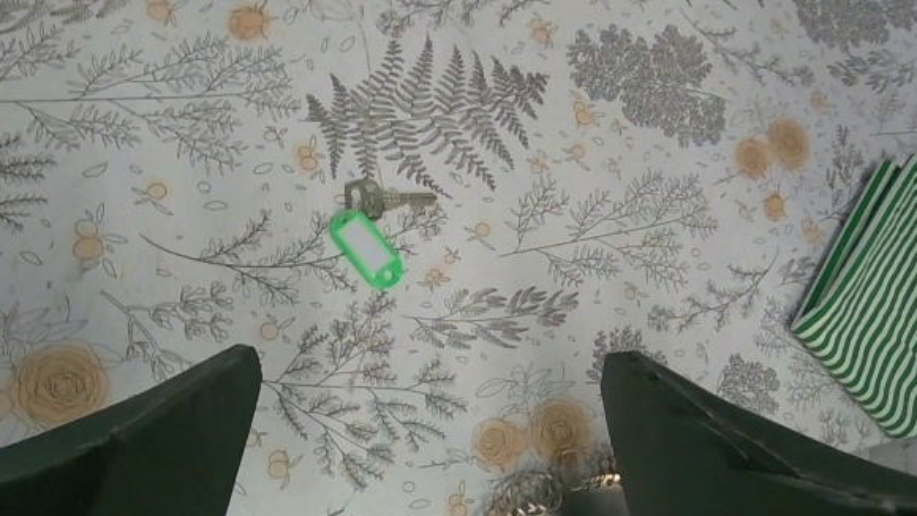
real length of the green plastic tag at (356, 235)? Use a full sentence.
Tip to tip, the green plastic tag at (356, 235) measures about 4.8 centimeters.
What's the actual width across the green plastic tag at (356, 235)? Use a full sentence.
The true width of the green plastic tag at (356, 235) is 2.3 centimeters.
At what distance from the camera does the green plastic tag at (356, 235) appear? Use a full sentence.
The green plastic tag at (356, 235) appears at a camera distance of 33.4 centimeters.
Estimate depth: the silver key at (364, 195). Use a full sentence.
Seen from the camera, the silver key at (364, 195) lies at a depth of 34.1 centimeters.
